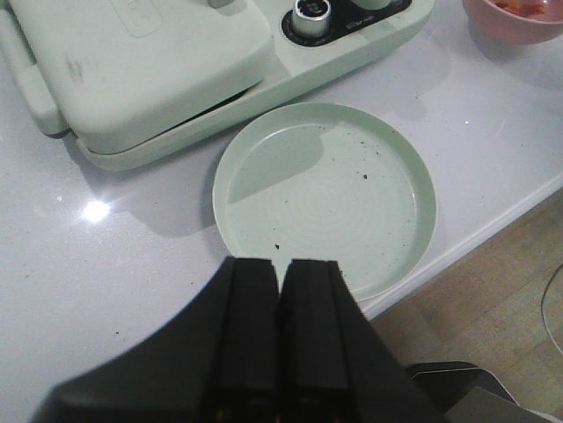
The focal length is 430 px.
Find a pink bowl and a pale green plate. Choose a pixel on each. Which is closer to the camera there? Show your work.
Pink bowl: at (497, 22), depth: about 42.8 cm
Pale green plate: at (319, 181), depth: about 38.7 cm
Comparison: 38.7 < 42.8
Closer to the camera: pale green plate
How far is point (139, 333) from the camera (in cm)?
32.4
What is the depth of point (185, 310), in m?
0.087
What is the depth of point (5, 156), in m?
0.385
